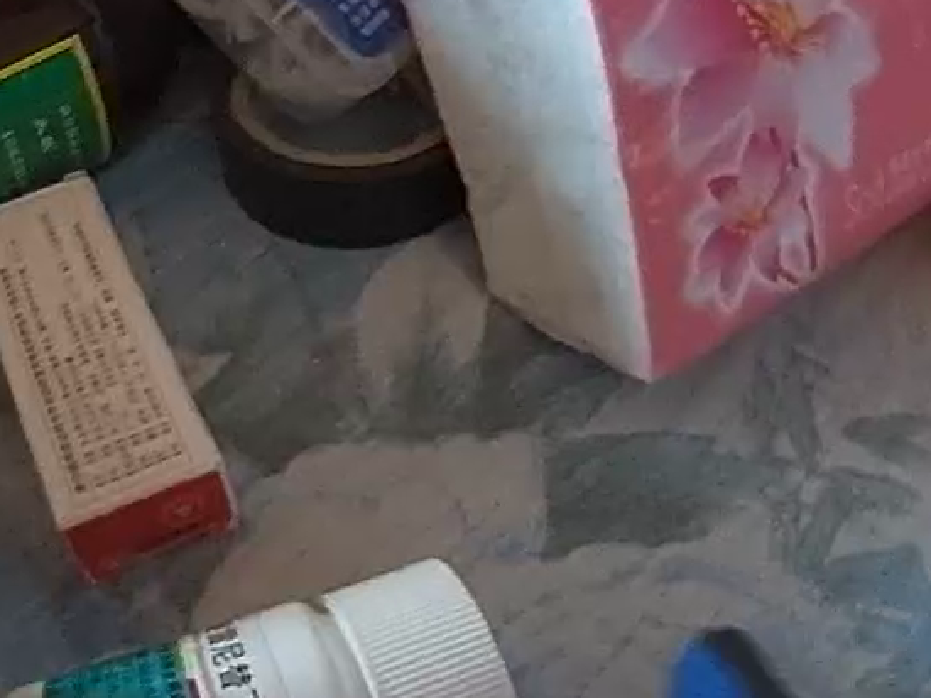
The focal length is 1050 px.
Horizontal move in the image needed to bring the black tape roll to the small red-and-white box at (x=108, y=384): left.
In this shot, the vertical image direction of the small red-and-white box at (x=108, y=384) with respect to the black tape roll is down.
